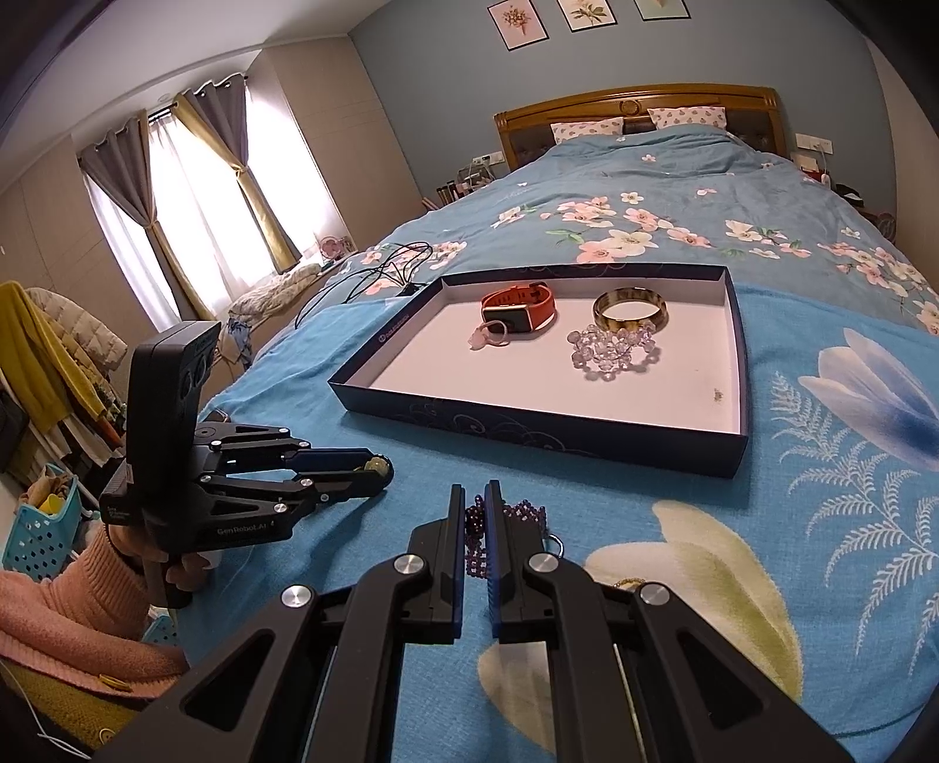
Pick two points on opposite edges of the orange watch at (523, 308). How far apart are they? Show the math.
Actual size ≈ 6.2 cm
Endpoints: (482, 315), (554, 304)
Size in the image = √((554 - 482)² + (315 - 304)²) = 73 px
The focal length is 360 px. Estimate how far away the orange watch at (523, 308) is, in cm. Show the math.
Distance = focal length × actual size / size in the image = 360 × 6.2 / 73 = 30.6 cm
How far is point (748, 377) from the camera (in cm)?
18.1
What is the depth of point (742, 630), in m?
0.092
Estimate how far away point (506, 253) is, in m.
0.591
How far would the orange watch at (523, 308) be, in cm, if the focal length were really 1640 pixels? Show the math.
Distance = focal length × actual size / size in the image = 1640 × 6.2 / 73 = 139.3 cm
